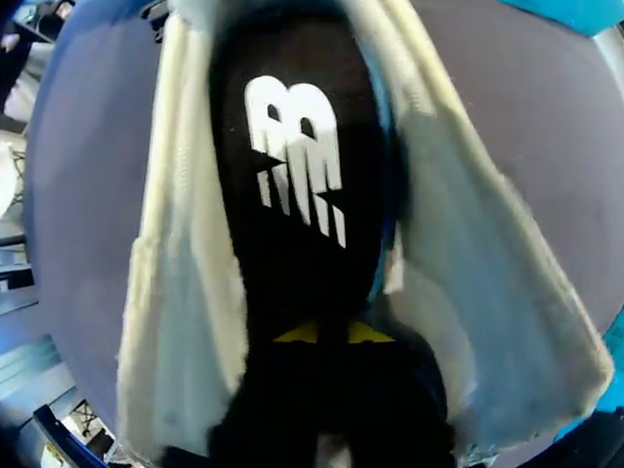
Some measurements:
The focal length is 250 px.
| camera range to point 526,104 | 0.110m. |
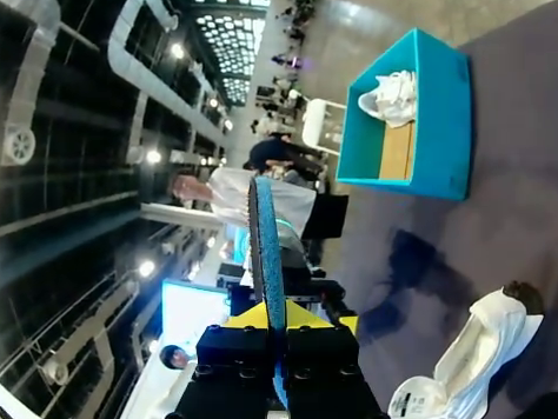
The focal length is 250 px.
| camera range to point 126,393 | 4.089m. |
